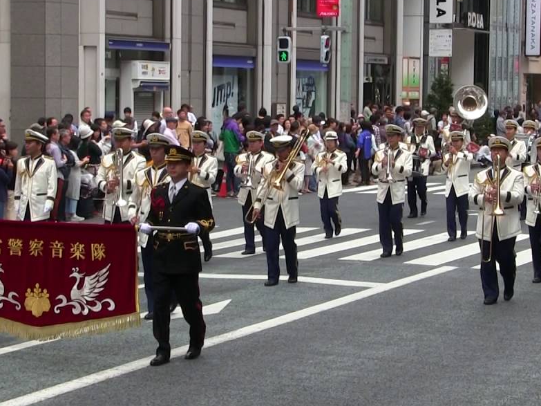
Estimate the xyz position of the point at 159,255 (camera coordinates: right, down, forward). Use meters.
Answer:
(-0.94, 0.44, 10.93)

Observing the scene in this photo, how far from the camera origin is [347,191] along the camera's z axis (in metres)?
30.9

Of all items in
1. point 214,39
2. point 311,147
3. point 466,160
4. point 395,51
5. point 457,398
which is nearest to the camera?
point 457,398

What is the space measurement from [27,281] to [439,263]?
826 centimetres

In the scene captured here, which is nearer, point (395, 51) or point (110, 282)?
point (110, 282)

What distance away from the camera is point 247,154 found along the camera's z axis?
19784 mm

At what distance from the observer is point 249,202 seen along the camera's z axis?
19.2m

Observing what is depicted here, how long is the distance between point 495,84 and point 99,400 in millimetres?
50870

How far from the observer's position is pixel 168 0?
34676 millimetres

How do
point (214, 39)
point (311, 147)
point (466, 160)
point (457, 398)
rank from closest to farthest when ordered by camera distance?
point (457, 398), point (466, 160), point (311, 147), point (214, 39)

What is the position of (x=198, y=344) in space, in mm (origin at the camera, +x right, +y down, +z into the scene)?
(-615, 1212, 11117)

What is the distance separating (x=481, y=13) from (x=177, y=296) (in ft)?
157

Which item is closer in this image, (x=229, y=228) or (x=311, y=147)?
(x=229, y=228)

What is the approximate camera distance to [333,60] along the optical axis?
144 ft

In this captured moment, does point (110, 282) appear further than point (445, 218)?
No

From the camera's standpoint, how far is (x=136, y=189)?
14865 millimetres

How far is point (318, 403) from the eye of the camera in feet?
31.2

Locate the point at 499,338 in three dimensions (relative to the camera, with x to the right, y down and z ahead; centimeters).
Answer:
(216, 128, 1228)

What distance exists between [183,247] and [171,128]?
1524 centimetres

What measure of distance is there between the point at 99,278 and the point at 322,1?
98.6 feet

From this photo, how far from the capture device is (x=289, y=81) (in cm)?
4101

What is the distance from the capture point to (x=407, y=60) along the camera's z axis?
49.4 meters

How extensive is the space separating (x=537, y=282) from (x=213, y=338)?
559 cm
